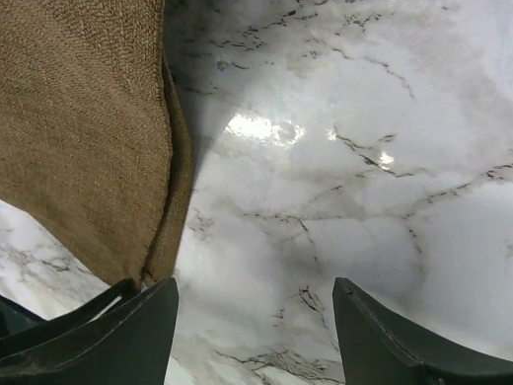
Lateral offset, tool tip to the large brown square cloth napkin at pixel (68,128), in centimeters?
8.5 centimeters left

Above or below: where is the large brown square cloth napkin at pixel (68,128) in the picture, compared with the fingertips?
above

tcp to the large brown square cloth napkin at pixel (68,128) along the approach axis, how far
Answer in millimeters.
approx. 70 millimeters

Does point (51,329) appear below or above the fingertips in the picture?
below

